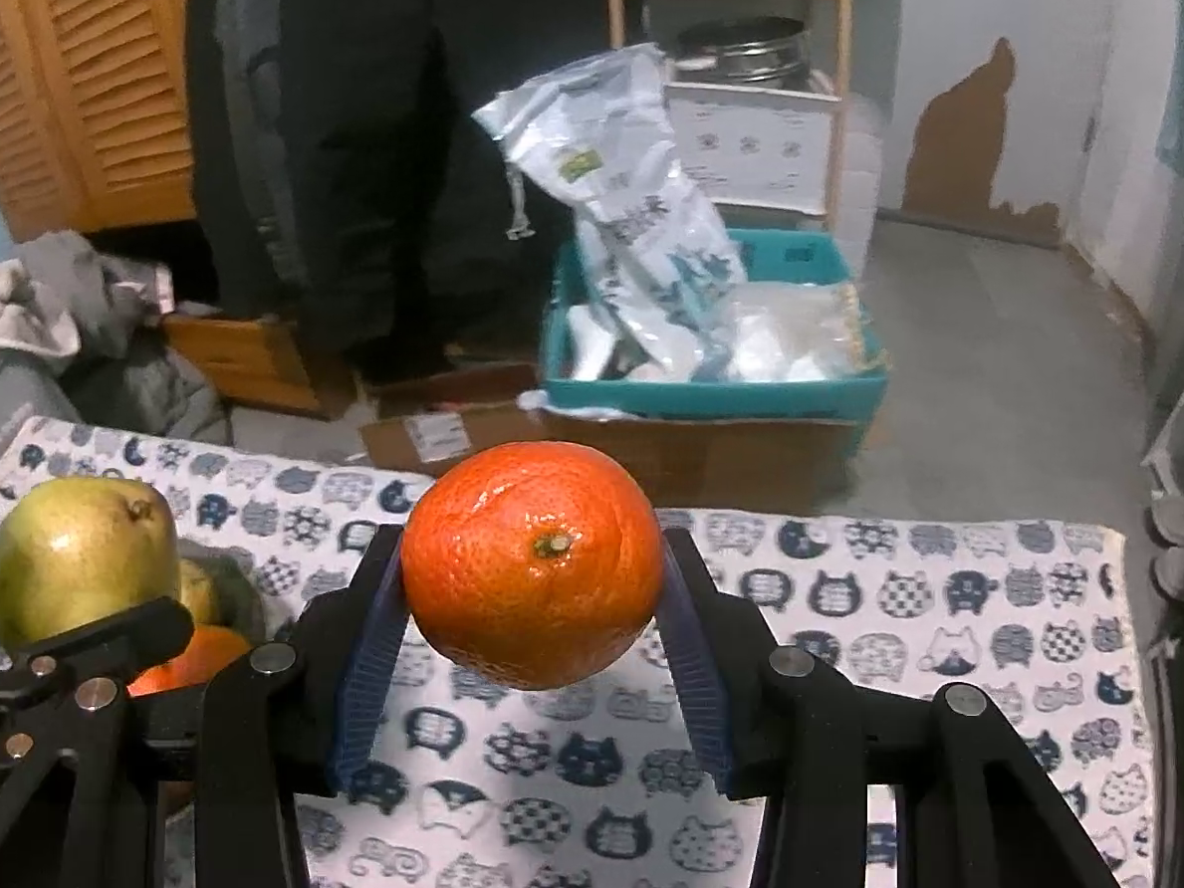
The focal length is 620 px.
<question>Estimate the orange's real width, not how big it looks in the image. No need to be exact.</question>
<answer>About 4 cm.</answer>
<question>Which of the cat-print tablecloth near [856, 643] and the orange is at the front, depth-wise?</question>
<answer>The orange.</answer>
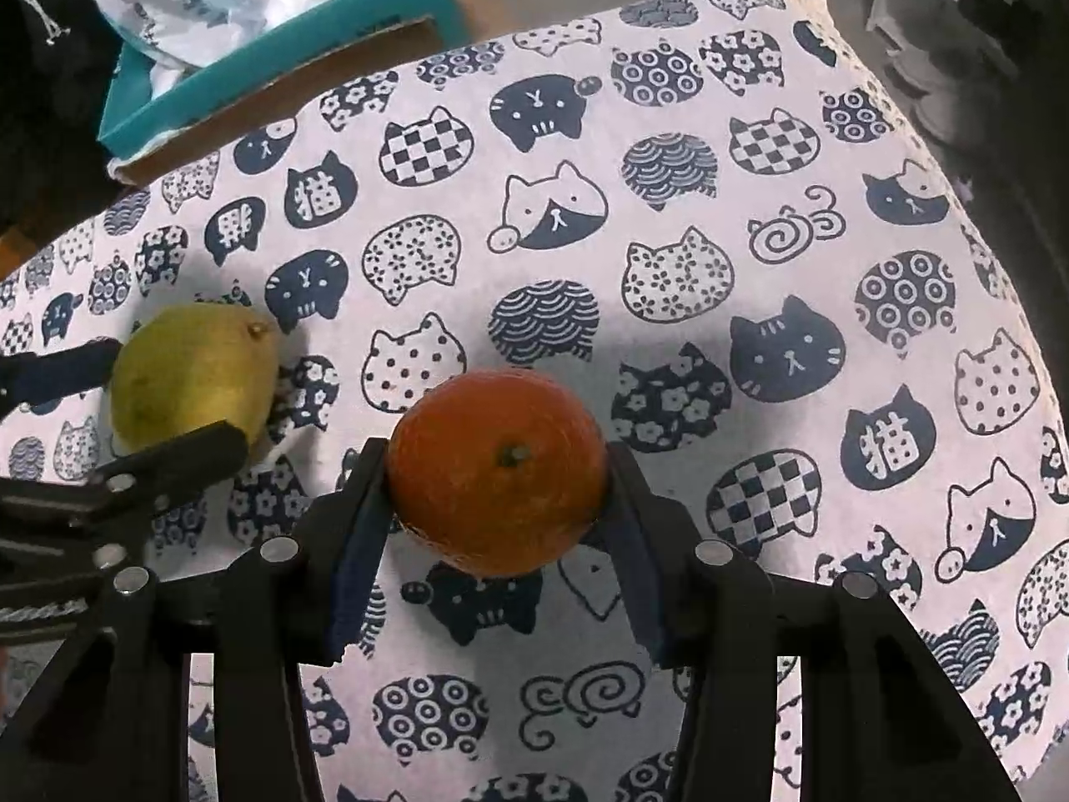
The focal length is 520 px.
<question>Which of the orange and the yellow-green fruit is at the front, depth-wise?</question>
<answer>The orange.</answer>
